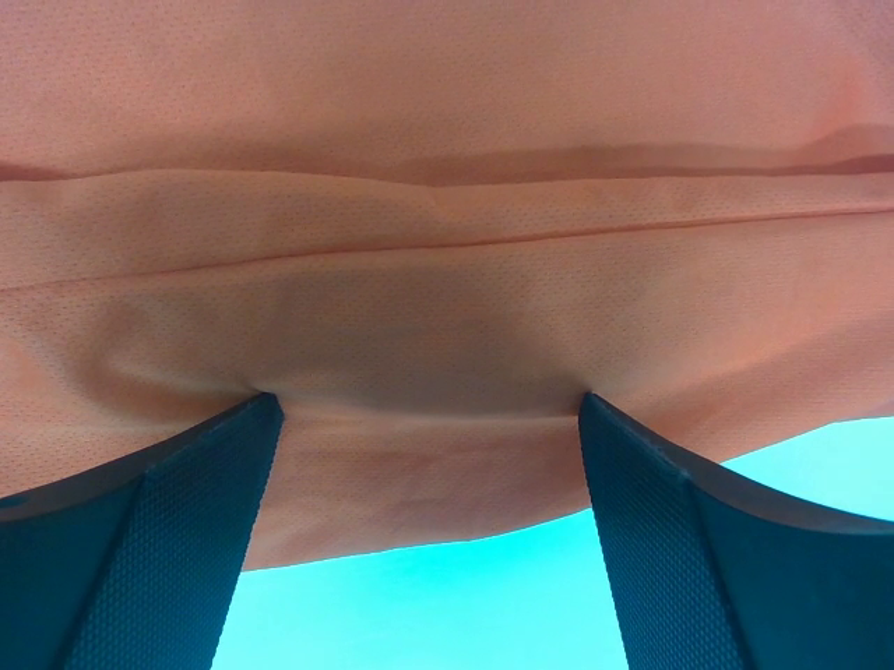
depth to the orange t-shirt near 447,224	13 cm
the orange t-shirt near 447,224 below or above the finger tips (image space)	above
